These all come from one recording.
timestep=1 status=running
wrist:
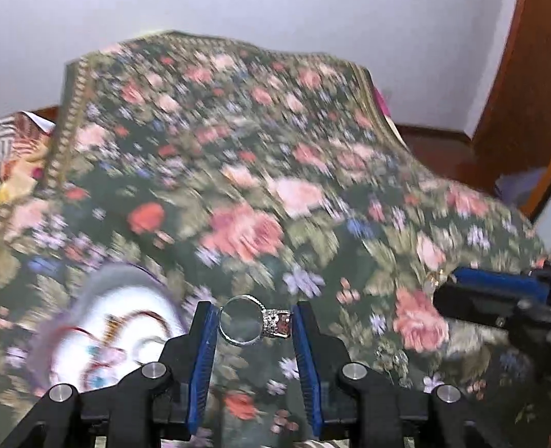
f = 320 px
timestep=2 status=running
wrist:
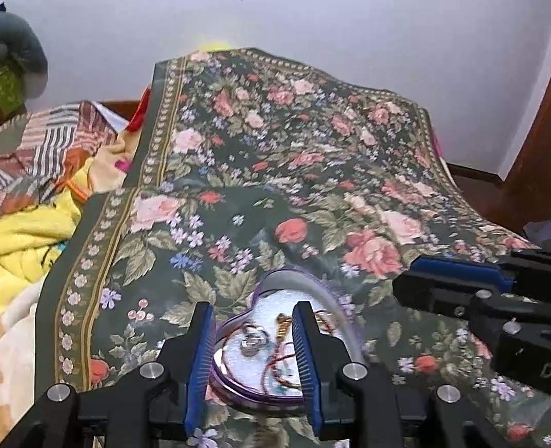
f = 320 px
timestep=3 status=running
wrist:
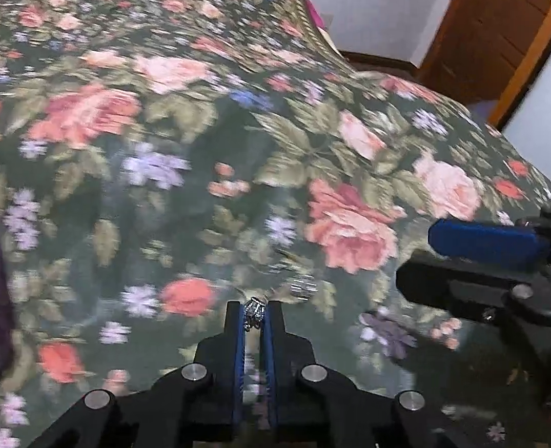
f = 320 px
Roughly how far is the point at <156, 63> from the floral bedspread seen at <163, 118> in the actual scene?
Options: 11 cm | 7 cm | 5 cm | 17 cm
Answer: 7 cm
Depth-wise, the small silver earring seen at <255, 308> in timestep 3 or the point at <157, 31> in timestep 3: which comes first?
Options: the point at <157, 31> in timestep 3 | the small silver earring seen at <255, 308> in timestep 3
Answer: the small silver earring seen at <255, 308> in timestep 3
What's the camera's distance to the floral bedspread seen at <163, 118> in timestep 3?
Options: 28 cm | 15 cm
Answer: 15 cm
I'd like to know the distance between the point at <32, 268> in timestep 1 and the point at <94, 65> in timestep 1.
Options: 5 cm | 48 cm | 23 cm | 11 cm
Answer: 48 cm
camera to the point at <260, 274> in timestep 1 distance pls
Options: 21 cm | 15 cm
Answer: 21 cm
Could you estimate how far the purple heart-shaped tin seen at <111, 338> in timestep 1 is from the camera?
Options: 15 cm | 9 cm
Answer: 15 cm
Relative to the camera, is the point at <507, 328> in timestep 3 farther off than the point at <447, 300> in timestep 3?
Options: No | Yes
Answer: No
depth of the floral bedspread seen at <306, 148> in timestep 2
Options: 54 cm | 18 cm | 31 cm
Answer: 54 cm
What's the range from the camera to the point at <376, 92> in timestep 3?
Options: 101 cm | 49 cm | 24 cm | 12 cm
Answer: 24 cm
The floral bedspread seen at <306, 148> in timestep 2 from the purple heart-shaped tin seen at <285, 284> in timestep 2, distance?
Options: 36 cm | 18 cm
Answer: 36 cm
